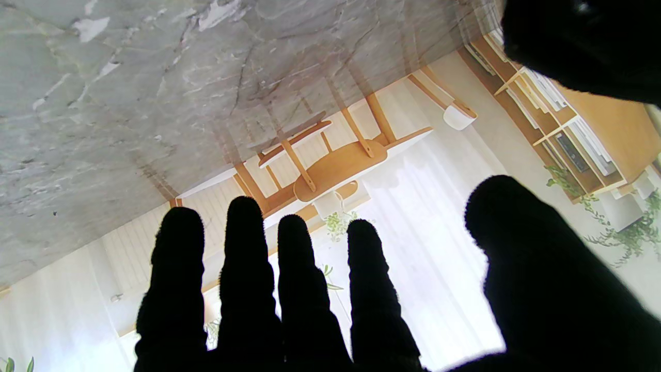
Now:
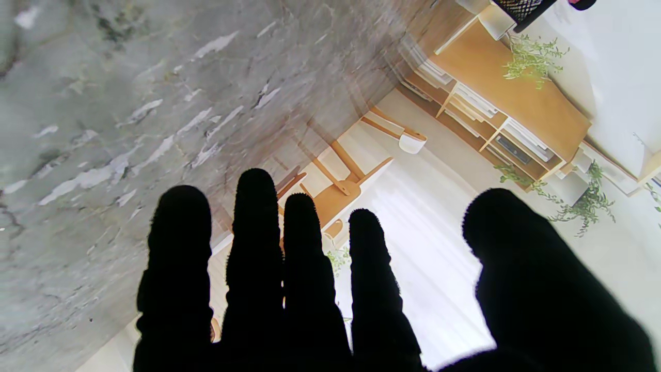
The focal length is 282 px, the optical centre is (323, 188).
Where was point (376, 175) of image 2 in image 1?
[409, 143]
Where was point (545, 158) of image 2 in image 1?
[605, 171]
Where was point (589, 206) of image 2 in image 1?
[637, 237]
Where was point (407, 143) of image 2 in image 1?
[453, 116]
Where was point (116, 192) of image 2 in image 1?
[73, 4]
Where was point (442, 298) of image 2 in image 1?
[446, 293]
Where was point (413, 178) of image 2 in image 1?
[450, 156]
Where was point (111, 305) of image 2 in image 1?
[82, 203]
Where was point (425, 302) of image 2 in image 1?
[427, 292]
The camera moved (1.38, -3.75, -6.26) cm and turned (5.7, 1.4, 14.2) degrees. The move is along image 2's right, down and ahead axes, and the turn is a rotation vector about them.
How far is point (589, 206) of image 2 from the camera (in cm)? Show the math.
Same point in image 1: (637, 237)
Lens distortion: too large to triangulate
Depth ≈ 52.6 cm
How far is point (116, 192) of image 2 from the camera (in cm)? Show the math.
Same point in image 1: (73, 4)
Lens distortion: small
Corrected for the turn = (73, 4) rotated by (-5.7, -1.4, -14.2) degrees = (39, 102)
Parallax in y = 102 - 192 = -90 px
Pixels from centre = 102 - 188 = -86 px
Depth = (focal length * move down - pixels from centre * move ahead) / parallax = (282 * (-3.75) - (-86) * (-6.26)) / (-90) = (-1057.5 - 538.36) / (-90) = -1595.86 / (-90) = 17.7 cm
